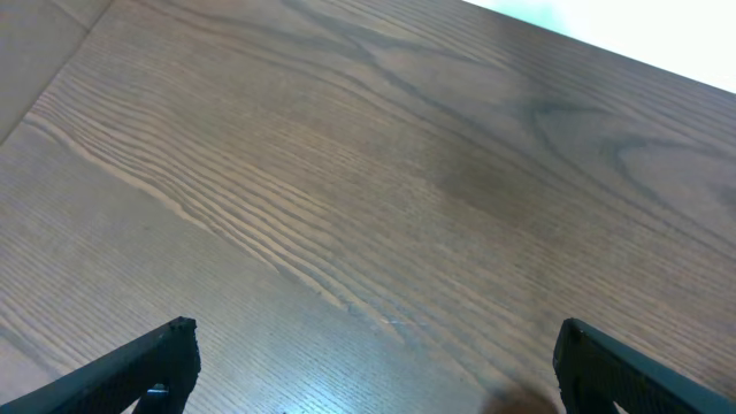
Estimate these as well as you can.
<question>Distance of the surface at (87, 232) from the lens? [inches] Leave out the unit.</question>
<answer>15.7</answer>
<question>Distance of the surface at (230, 301) from the lens? [inches] Leave out the unit.</question>
<answer>14.2</answer>
<question>If I'm looking through this camera, how far away is the surface at (459, 391)? [inches] Leave out the unit.</question>
<answer>12.5</answer>
<question>From this vantage point, how far off is the surface at (455, 370)? [inches] Leave out the unit.</question>
<answer>12.7</answer>
<question>Judge whether the surface at (561, 71) lies more than 7 inches away from the camera. Answer yes or no.</question>
<answer>Yes.</answer>
<question>Tell me the distance between the surface at (561, 71) and the surface at (87, 232). [inches] Leave out the unit.</question>
<answer>20.8</answer>
